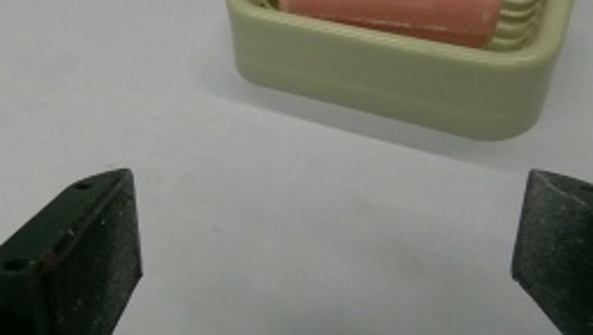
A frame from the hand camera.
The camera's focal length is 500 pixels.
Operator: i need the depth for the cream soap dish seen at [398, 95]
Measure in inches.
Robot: About 7.0 inches from the camera.
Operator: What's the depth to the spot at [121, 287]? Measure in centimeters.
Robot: It's 8.8 centimeters away.
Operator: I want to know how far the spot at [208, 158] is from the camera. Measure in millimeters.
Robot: The depth is 186 millimeters.
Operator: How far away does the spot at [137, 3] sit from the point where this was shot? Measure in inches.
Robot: Somewhere near 9.9 inches.
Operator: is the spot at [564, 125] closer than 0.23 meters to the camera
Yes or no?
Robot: yes
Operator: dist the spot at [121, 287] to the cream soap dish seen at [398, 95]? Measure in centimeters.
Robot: The distance is about 12.2 centimeters.
